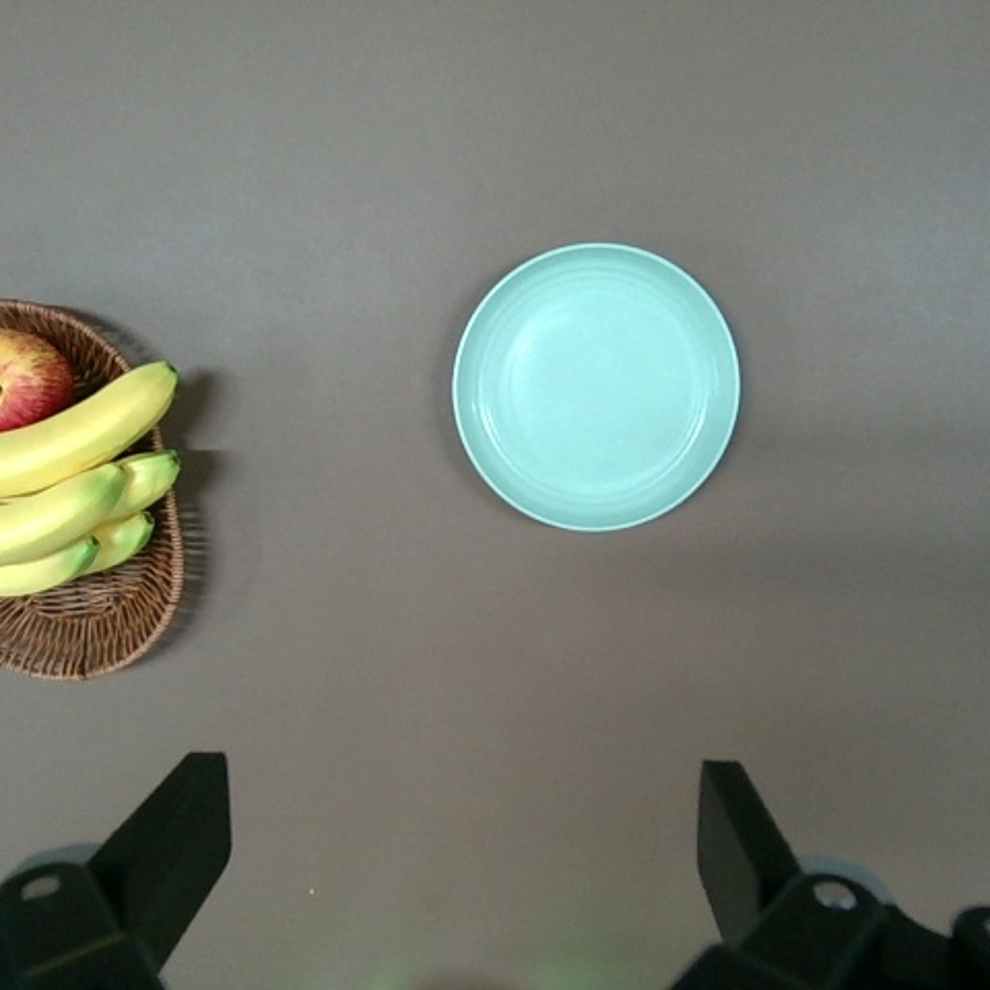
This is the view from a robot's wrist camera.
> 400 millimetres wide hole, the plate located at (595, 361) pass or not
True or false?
true
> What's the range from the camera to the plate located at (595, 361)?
about 570 millimetres
